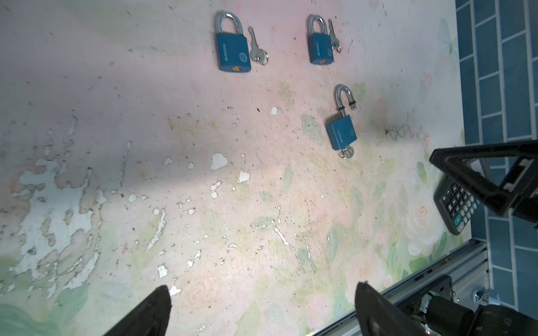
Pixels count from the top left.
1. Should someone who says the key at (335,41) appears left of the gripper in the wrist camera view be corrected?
yes
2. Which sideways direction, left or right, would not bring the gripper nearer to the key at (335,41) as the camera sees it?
left
